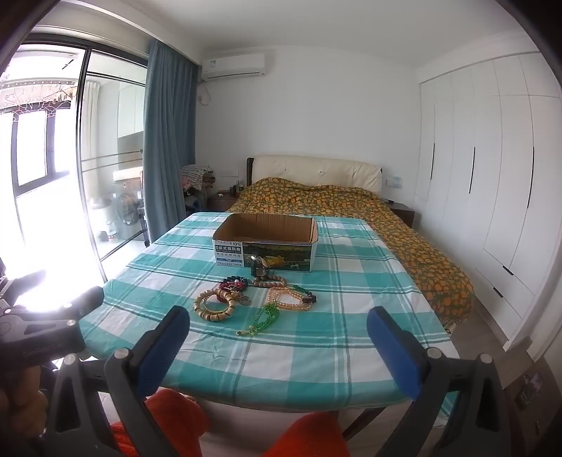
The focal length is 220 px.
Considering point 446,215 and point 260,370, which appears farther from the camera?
point 446,215

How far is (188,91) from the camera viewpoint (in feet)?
7.064

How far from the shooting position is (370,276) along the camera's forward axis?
57.0cm

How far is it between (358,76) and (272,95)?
3.946 feet

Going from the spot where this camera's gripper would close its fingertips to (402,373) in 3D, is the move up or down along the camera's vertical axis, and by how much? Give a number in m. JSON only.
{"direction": "down", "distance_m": 0.020}

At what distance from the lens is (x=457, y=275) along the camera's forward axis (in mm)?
1015

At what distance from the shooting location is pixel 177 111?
2048 millimetres

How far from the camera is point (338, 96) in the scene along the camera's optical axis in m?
2.249

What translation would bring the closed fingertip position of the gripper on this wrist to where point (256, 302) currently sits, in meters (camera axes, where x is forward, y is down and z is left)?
(0.345, 0.098, 0.047)

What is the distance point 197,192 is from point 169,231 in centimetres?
188.3

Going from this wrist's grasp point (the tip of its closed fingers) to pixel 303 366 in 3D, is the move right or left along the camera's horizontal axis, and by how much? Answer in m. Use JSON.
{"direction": "right", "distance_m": 0.043}

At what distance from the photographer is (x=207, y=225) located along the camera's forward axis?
35.89 inches

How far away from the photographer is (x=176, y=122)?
2.111 metres

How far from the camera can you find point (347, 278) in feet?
1.844

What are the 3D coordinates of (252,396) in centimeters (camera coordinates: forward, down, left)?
(26.9, 23.4, 3.8)

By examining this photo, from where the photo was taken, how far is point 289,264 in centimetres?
59.1

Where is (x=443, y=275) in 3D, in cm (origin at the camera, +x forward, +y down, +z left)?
(103.6, 19.7, -103.1)

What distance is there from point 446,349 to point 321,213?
6.038 ft

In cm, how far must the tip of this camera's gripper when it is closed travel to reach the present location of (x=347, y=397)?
26.4

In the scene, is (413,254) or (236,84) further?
(236,84)

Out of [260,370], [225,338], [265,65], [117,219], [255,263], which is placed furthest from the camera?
[117,219]

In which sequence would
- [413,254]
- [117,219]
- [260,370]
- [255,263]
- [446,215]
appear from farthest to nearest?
[117,219], [446,215], [413,254], [255,263], [260,370]

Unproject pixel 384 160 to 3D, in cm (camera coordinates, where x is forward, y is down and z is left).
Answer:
(252.9, -112.2, -145.7)

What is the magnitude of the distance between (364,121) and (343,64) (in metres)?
0.887

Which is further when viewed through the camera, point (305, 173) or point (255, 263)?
point (305, 173)

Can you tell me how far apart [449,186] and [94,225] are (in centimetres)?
469.9

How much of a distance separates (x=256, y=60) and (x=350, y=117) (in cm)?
143.2
